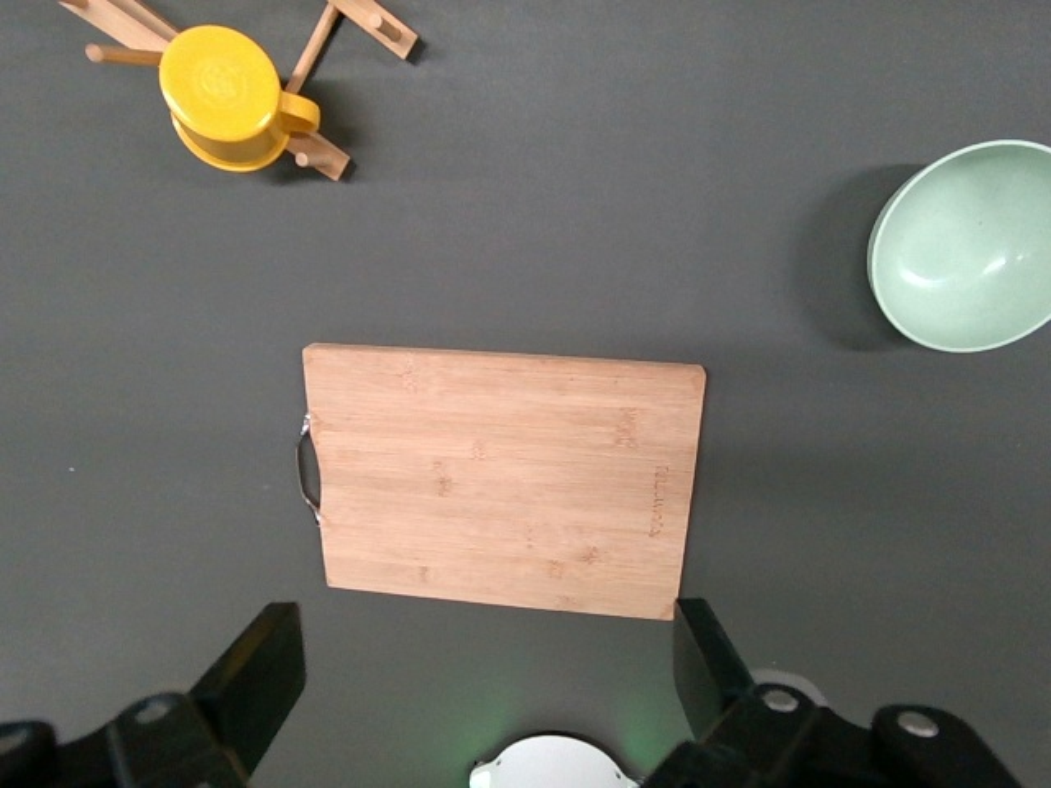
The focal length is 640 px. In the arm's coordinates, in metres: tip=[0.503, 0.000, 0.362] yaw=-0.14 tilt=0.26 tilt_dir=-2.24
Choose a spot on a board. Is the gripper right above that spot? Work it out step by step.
Board: at (490, 476)
Going straight down, the gripper lands at: (576, 339)
Error right in the picture ≈ -0.073 m
Error up in the picture ≈ -0.119 m
Picture right, in the arm's axes = (cos(yaw), sin(yaw)) = (cos(-0.14), sin(-0.14)) = (0.990, -0.140)
Picture up, in the arm's axes = (-sin(yaw), cos(yaw)) = (0.140, 0.990)
Move = error right × picture right + error up × picture up = -0.073 × (0.990, -0.140) + (-0.119) × (0.140, 0.990) = (-0.089, -0.108) m
New position = tip + move = (0.503, 0.000) + (-0.089, -0.108) = (0.414, -0.108) m
Length of the move = √((-0.089)² + (-0.108)²) = 0.140 m
Lined up (within 0.02 m)? 0.140 ≥ 0.02, so no
